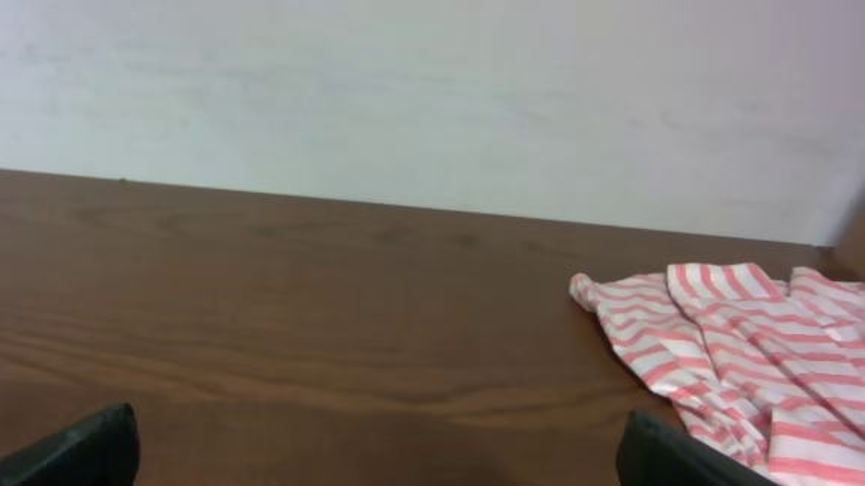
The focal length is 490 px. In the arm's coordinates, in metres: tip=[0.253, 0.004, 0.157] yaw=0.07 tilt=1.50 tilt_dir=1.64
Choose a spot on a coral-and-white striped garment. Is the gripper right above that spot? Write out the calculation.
Coral-and-white striped garment: pixel (739, 343)
Spot straight below the gripper: below the image
Error right in the image ~ 0.296 m
Error up in the image ~ 0.249 m
Image right, in the arm's axes = (cos(yaw), sin(yaw)) = (cos(0.07), sin(0.07)) = (0.998, 0.070)
Image up, in the arm's axes = (-sin(yaw), cos(yaw)) = (-0.070, 0.998)
Move = error right * image right + error up * image up = 0.296 * (0.998, 0.070) + 0.249 * (-0.070, 0.998) = (0.278, 0.269) m
New position = tip + move = (0.253, 0.004) + (0.278, 0.269) = (0.531, 0.273) m
Length of the move = sqrt(0.278**2 + 0.269**2) = 0.387 m
Lined up (within 0.02 m)? 0.387 >= 0.02, so no
